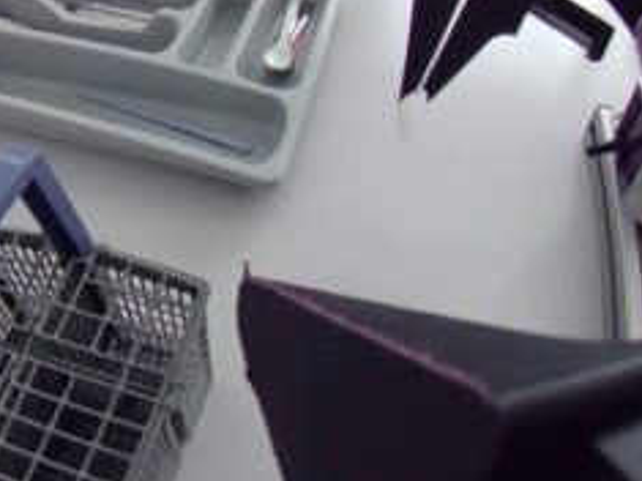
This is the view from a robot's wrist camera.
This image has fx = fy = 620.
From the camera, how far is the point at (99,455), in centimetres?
26.2cm
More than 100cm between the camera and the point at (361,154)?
no
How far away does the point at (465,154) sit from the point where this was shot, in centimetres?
51.2cm
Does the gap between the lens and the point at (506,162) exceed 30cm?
yes
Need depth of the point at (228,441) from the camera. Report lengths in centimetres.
37.3cm
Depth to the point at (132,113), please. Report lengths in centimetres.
50.8cm
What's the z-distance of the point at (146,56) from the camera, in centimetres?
48.3cm
